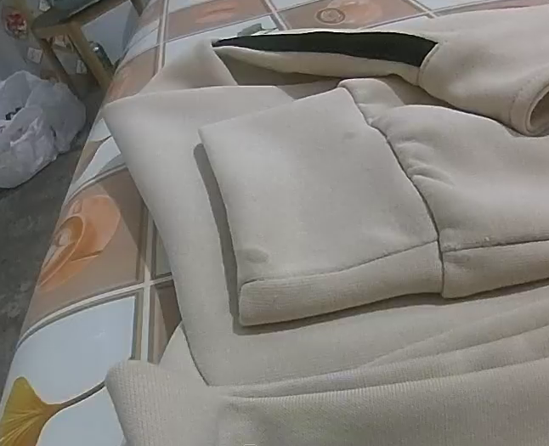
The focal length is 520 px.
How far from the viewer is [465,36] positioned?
214mm

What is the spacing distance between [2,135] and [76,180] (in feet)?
4.401

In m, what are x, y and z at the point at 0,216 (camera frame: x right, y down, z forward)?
(-0.793, -0.048, 1.388)

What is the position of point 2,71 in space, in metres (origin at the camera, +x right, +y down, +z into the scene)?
(-1.004, -0.636, 1.777)

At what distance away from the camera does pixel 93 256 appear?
0.226 metres

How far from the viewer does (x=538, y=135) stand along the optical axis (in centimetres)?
18.1

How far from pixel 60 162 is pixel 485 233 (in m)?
1.544

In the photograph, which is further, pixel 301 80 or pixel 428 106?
pixel 301 80

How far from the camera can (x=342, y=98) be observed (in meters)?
0.220

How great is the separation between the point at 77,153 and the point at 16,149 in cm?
18.9

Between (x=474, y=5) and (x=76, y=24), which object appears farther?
(x=76, y=24)

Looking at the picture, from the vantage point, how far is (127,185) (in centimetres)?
26.1

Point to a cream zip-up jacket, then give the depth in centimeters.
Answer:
[531,434], 10.7 centimeters

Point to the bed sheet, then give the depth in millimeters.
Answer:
(89,239), 237 millimeters

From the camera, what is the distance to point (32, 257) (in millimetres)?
1170

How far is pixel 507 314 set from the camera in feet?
0.438

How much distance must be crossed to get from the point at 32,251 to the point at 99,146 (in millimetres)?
1007

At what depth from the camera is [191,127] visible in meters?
0.232

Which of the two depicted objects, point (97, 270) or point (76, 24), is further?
point (76, 24)
